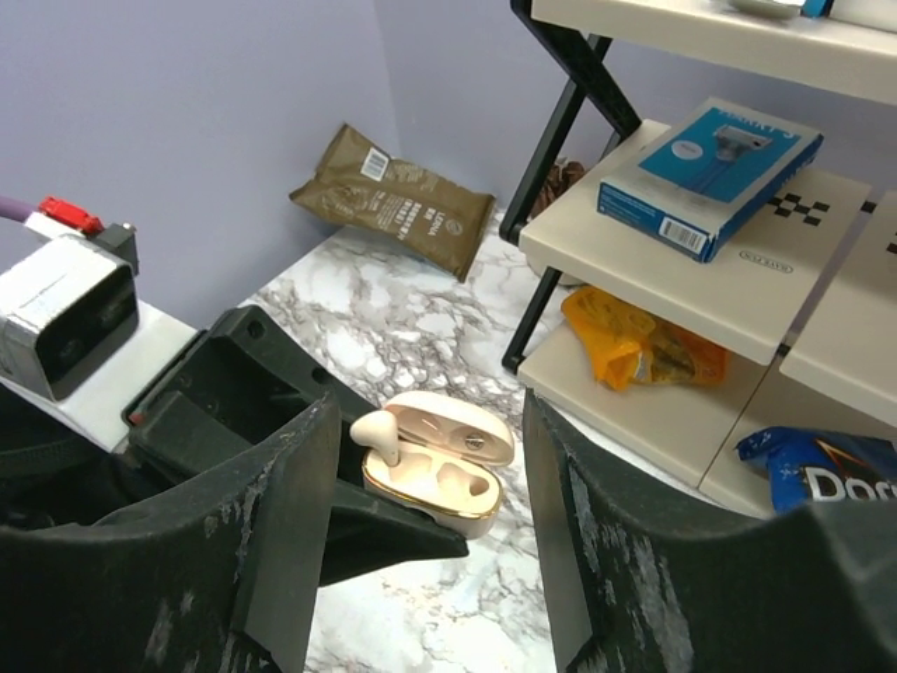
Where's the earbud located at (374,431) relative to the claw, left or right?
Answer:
left
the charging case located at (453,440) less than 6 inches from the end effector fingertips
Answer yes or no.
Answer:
yes
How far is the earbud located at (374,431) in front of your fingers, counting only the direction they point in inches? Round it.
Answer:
approx. 1 inch
